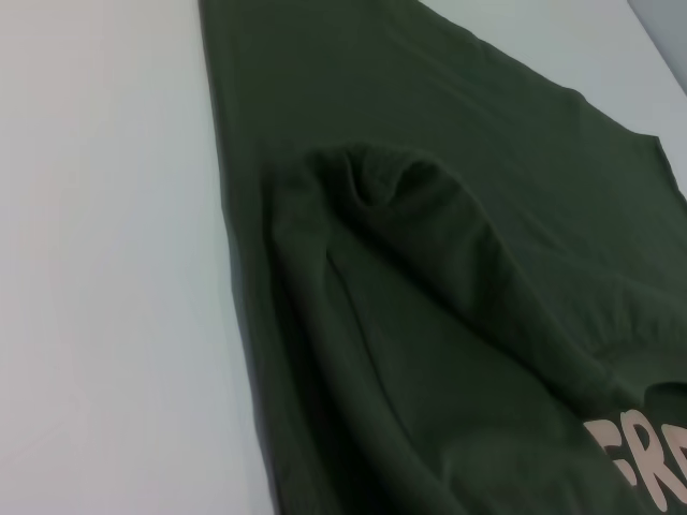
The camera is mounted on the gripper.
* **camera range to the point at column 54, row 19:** 23.4 cm
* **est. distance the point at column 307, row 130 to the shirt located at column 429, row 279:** 8.9 cm
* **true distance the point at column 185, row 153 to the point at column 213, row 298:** 6.0 cm
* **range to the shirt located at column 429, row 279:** 26.9 cm
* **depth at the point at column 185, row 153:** 24.0 cm
